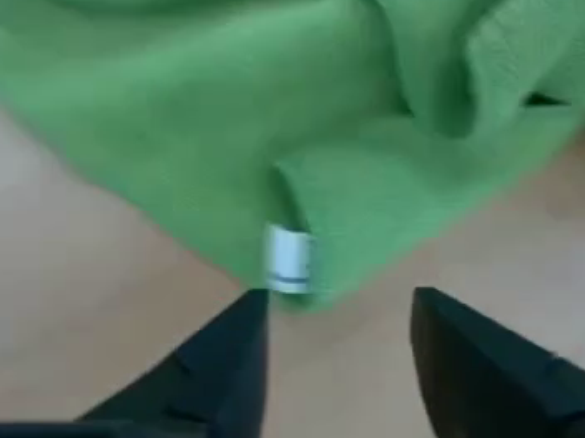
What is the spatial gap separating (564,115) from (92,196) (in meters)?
0.157

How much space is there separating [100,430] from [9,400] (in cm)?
15.5

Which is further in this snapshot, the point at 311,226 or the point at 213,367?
the point at 311,226

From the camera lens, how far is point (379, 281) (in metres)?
0.186

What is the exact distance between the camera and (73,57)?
0.168 metres

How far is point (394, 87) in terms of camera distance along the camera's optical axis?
0.172m

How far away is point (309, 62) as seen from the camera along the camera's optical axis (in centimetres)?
16.2

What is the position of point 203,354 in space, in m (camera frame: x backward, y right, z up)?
(-0.074, -0.012, -0.019)

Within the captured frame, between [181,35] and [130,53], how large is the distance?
1.7cm

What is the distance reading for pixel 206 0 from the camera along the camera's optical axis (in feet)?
0.555

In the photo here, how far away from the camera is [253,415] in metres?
0.085

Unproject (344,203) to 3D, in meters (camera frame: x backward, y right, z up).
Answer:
(-0.166, 0.016, 0.005)

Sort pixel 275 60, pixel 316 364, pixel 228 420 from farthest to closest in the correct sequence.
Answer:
pixel 316 364 > pixel 275 60 > pixel 228 420

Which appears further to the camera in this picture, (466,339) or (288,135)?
(288,135)

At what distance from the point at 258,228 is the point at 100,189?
0.169ft

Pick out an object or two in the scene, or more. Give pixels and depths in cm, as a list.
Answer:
- small white tag [286, 259]: 16.4 cm

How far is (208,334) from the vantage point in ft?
0.266

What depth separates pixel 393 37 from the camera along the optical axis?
0.521 ft
